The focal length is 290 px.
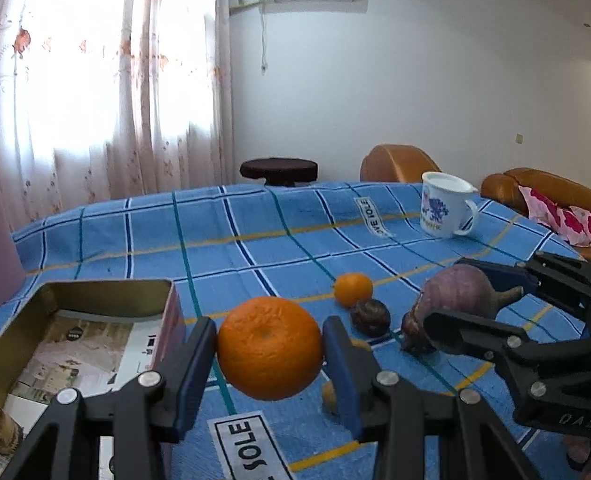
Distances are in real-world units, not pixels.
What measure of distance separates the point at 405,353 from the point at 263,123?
2.558 m

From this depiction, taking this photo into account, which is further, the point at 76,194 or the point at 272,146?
the point at 272,146

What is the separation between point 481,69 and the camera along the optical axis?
197.7 centimetres

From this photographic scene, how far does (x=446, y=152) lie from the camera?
234.8 centimetres

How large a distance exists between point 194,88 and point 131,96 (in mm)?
829

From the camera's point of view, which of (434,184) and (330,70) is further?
(330,70)

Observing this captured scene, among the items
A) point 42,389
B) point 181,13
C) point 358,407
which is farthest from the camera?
point 181,13

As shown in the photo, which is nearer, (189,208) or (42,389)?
(42,389)

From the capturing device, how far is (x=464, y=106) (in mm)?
2161

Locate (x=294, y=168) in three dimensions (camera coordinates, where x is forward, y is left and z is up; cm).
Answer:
(208.8, 0.2, 52.9)

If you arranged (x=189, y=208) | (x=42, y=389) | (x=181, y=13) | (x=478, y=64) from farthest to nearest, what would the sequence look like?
1. (x=478, y=64)
2. (x=181, y=13)
3. (x=189, y=208)
4. (x=42, y=389)

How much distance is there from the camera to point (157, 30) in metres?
1.170

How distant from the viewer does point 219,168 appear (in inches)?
88.64

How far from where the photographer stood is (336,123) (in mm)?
2404

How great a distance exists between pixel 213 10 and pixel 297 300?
2.462 meters

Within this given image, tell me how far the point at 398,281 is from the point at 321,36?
2577 millimetres

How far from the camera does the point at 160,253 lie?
0.357 metres

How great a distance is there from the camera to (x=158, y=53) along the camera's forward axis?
1.266 metres

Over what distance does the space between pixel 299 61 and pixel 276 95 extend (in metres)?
0.396

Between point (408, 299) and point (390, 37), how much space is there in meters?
2.661

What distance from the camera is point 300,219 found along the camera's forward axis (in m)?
0.448

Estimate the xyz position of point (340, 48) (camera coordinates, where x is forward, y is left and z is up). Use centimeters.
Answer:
(212.6, -43.9, 169.7)

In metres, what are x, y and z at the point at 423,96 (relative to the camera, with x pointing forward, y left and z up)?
(2.192, -1.188, 1.297)
